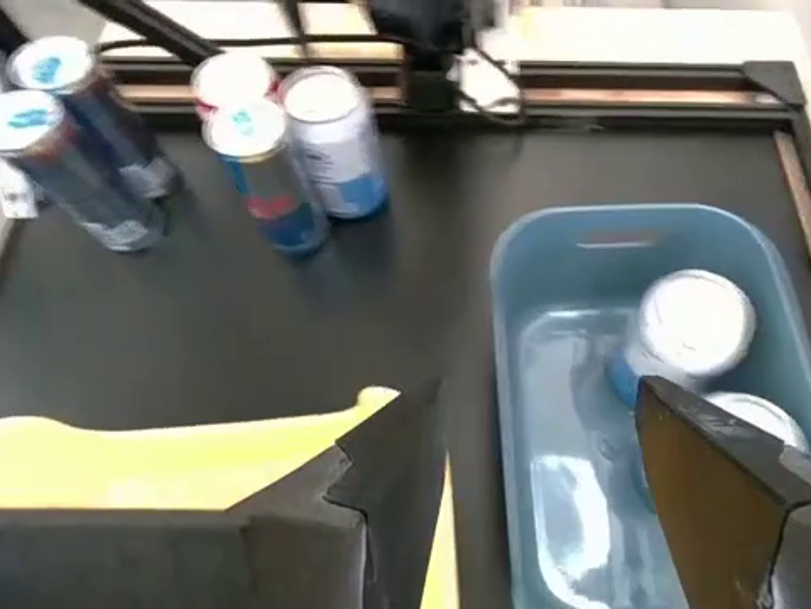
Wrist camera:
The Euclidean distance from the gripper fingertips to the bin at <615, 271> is 34 centimetres.
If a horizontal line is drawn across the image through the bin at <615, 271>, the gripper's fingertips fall below it.
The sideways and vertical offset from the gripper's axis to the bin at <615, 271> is 9 centimetres to the right and 7 centimetres down.
